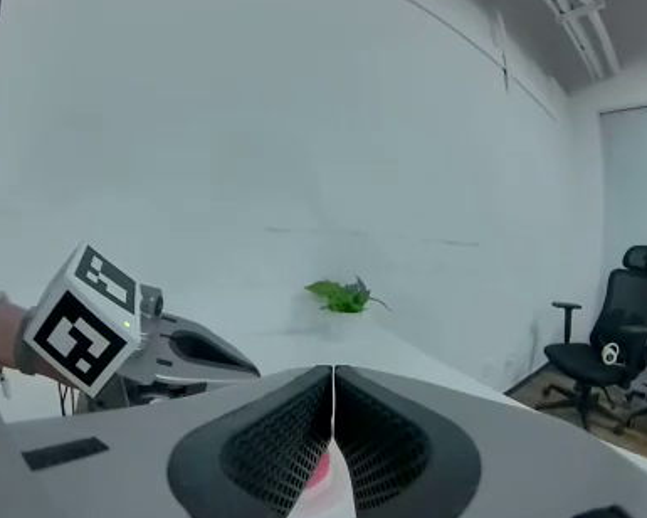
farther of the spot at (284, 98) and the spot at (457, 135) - the spot at (457, 135)
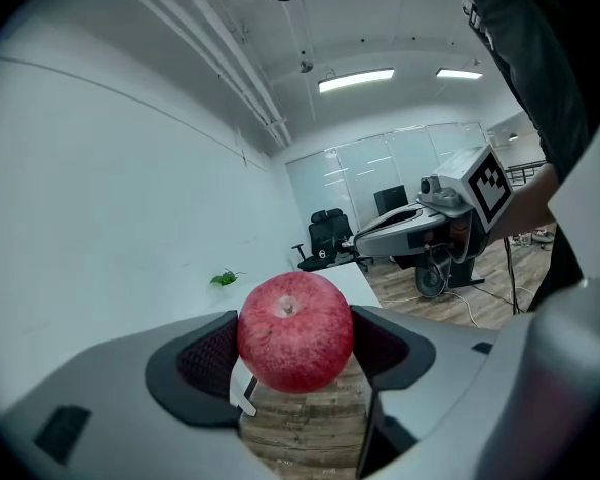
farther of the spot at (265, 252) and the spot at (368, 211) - the spot at (368, 211)
